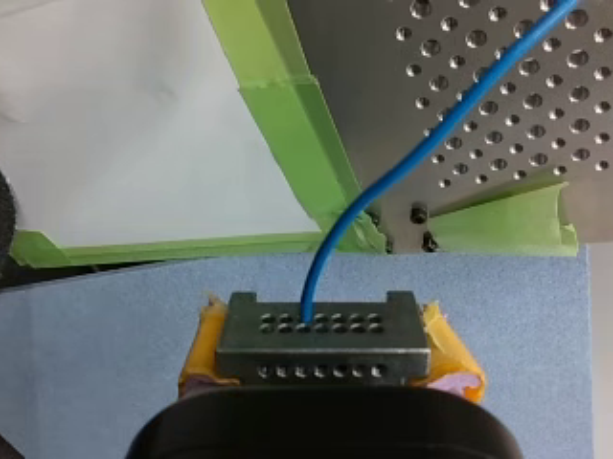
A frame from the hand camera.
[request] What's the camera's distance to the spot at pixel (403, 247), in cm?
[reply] Approximately 39.4 centimetres.
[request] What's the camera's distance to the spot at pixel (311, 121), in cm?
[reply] Approximately 31.7 centimetres.
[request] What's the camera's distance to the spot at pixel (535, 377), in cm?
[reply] Approximately 51.4 centimetres.
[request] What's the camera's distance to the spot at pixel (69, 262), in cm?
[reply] Approximately 51.8 centimetres.
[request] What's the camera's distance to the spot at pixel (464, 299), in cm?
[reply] Approximately 46.6 centimetres.
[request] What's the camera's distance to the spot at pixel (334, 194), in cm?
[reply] Approximately 36.3 centimetres.
